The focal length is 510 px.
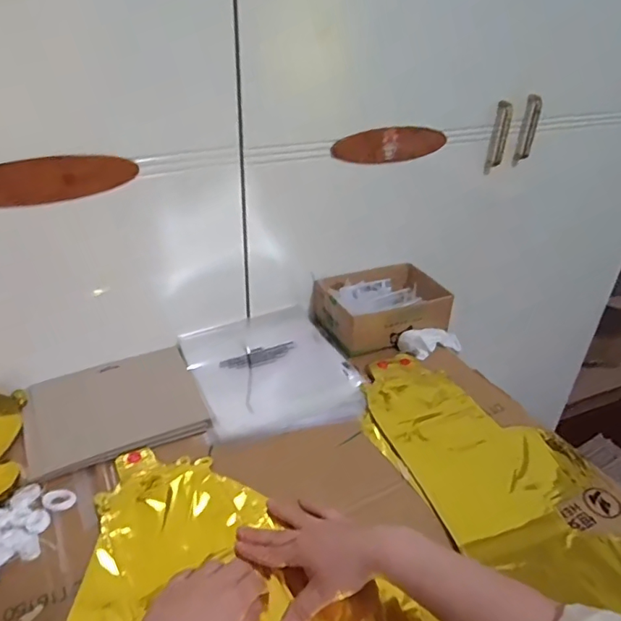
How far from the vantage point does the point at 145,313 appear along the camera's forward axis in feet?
2.353

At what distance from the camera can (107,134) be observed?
2.183 feet

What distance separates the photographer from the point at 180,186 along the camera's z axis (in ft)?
2.181

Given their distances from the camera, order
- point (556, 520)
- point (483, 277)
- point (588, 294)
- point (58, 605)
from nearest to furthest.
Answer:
point (58, 605), point (556, 520), point (588, 294), point (483, 277)

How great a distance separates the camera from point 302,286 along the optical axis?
0.844 m

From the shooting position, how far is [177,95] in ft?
2.189

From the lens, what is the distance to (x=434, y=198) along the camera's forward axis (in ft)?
4.742

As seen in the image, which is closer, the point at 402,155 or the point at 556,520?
the point at 556,520

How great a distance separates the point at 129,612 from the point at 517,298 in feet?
4.366

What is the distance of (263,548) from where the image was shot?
1.594 feet

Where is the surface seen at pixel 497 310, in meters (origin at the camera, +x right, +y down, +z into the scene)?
(0.581, 0.001, 1.569)

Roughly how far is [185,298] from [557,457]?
540 mm

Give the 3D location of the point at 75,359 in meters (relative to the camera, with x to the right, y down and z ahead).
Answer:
(-0.322, 0.067, 0.693)

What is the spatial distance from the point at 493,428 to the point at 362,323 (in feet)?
0.753

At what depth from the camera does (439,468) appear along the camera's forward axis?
1.976 feet

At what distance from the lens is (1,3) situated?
23.93 inches

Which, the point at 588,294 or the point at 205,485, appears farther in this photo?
the point at 588,294

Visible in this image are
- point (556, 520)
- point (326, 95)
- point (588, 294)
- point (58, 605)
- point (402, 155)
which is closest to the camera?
point (58, 605)

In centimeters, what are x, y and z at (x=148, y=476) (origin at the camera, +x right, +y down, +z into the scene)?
(-18.0, 18.5, 56.2)

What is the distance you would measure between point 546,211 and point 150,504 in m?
1.107

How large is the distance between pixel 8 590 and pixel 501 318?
4.682ft

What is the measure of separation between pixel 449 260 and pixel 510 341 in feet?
1.099

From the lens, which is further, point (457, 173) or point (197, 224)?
point (457, 173)
